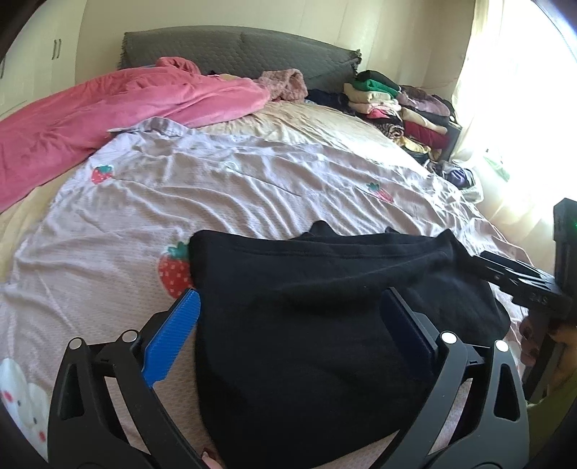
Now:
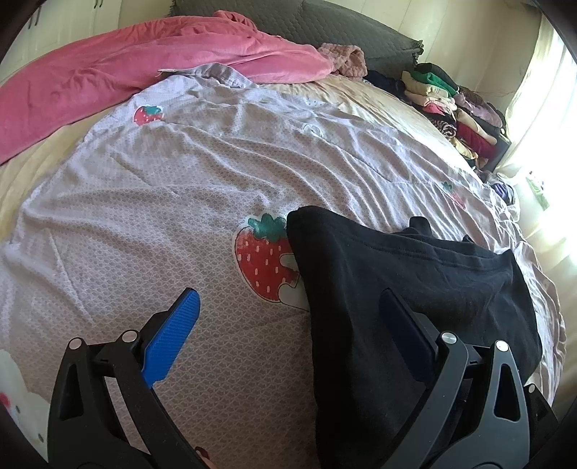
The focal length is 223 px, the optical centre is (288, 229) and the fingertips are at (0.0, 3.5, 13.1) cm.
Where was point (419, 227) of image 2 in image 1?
[315, 230]
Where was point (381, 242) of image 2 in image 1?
[265, 248]
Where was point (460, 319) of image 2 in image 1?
[354, 304]
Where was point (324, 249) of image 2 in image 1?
[206, 259]
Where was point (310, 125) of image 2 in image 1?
[226, 162]
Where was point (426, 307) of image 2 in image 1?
[306, 298]
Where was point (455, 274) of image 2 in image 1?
[359, 264]
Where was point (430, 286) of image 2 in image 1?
[314, 279]
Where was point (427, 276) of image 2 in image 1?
[314, 270]
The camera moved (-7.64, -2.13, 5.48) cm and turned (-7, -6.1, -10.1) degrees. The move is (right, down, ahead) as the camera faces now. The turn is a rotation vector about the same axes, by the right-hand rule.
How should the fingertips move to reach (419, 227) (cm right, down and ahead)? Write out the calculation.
Same point in image 1: (315, 230)
Lens distortion: too large to triangulate
Depth by eye ≈ 20.8 cm
Right of the camera ≈ 14.0 cm
Down from the camera ≈ -0.2 cm
From the fingertips = (right, down, depth) - fingertips = (14.0, -0.2, 20.8) - (0.0, 3.5, 13.1) = (14.0, -3.7, 7.7) cm
Between the fingers? no
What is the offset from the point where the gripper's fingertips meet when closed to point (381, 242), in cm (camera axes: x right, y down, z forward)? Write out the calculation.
Same point in image 1: (265, 248)
Lens distortion: small
With the camera's turn undone = (265, 248) rotated by (7, 6.1, 10.1) degrees = (288, 219)
Shift in x = 288 - 381 = -93 px
Pixels from centre = 288 - 288 = 0 px
Depth = (focal length * move right - pixels from centre * move ahead) / shift = (223 * (-7.64) - 0 * 5.48) / (-93) = (-1703.72 - 0) / (-93) = -1703.72 / (-93) = 18.3 cm
Right of the camera ≈ 8.1 cm
Down from the camera ≈ 1.1 cm
From the fingertips = (right, down, depth) - fingertips = (8.1, 1.1, 18.3) - (0.0, 3.5, 13.1) = (8.1, -2.4, 5.2) cm
Between the fingers? no
